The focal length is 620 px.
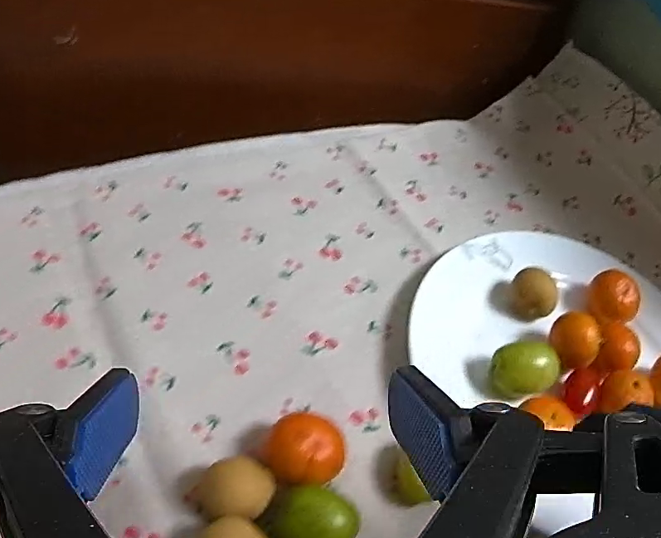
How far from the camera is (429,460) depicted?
12.0cm

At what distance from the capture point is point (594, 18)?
0.448 metres

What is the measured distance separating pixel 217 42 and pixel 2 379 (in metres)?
0.249

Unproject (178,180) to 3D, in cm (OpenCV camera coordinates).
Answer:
(-9.1, -5.3, 36.2)

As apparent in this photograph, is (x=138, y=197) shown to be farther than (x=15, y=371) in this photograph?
Yes

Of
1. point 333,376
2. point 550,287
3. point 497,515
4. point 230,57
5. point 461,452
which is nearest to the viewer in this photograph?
point 497,515

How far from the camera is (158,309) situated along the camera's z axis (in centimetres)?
29.7

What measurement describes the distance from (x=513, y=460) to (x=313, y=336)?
0.739ft

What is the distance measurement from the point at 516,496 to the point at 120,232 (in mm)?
289

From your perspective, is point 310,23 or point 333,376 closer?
point 333,376

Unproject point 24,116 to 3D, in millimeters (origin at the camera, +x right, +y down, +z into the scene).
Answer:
(-203, -100, 367)

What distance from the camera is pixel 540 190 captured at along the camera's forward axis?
17.49 inches

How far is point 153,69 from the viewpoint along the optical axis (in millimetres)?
377

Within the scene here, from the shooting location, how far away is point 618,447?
0.281ft

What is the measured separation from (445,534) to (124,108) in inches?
15.13

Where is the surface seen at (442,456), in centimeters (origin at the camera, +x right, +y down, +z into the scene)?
(2.1, 3.5, 11.2)

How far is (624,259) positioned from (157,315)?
1.032 feet

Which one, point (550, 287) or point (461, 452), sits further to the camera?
point (550, 287)

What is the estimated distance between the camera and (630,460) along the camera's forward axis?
0.261 feet

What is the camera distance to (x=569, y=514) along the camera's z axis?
0.825 feet

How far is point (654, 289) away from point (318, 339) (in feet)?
0.755

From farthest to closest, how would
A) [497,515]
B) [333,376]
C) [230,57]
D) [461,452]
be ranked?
[230,57] > [333,376] > [461,452] > [497,515]

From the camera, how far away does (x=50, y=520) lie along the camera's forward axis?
0.219 ft
